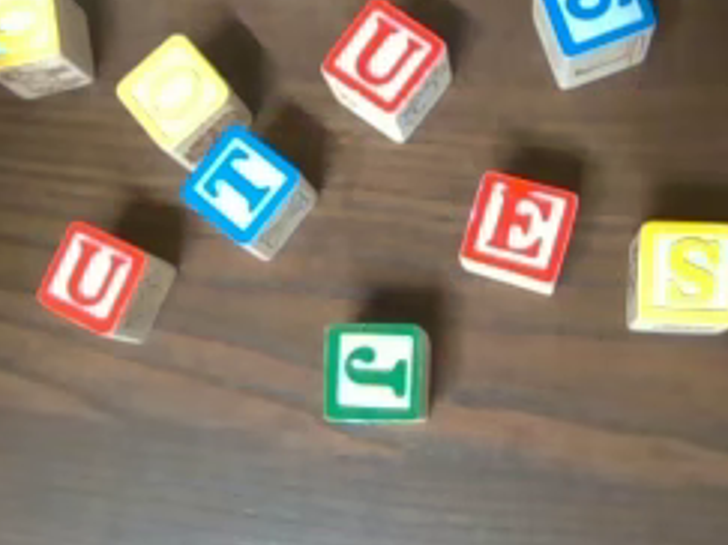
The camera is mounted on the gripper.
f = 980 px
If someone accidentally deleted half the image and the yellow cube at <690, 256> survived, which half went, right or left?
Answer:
left
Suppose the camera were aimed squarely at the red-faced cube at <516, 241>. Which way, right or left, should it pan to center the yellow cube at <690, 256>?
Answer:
right
